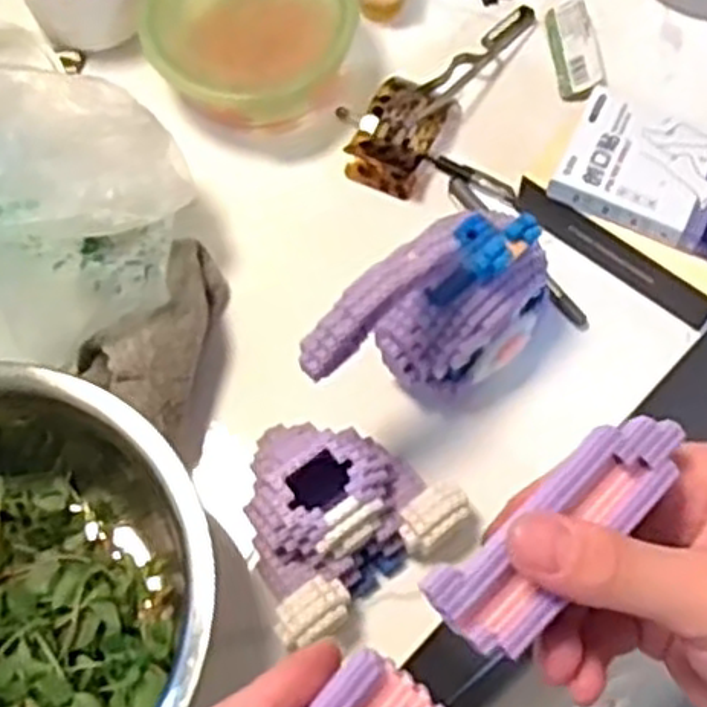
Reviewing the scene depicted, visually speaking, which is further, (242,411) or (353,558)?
(242,411)

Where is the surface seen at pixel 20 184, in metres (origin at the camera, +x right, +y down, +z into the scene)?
(-0.195, -0.100, 0.582)

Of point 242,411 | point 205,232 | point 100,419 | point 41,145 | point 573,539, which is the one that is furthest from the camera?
point 242,411

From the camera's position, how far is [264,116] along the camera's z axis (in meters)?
0.66

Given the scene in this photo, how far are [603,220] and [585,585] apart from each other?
1.276 ft

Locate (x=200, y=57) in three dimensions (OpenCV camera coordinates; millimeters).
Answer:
(-101, -196, 649)

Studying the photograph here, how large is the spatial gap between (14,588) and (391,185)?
35.1 cm

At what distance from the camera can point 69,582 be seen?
54.9cm

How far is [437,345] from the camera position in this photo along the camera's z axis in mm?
566

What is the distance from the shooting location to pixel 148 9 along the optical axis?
672 millimetres

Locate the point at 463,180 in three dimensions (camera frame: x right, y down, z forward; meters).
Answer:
(0.077, -0.120, 0.674)

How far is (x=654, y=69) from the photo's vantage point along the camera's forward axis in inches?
27.59

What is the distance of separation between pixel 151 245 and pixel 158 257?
0.041ft

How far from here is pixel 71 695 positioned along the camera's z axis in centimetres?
51.4

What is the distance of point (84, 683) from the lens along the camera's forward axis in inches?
20.78

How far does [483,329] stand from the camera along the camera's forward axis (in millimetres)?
565

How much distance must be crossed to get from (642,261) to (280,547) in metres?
0.29

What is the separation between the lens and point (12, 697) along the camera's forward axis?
0.51 m

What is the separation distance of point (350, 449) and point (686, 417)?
55.2cm

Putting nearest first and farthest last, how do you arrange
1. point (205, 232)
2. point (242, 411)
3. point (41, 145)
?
point (41, 145), point (205, 232), point (242, 411)

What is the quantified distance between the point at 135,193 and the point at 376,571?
268 millimetres

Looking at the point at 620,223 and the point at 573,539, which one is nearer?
the point at 573,539

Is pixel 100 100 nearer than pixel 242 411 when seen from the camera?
Yes
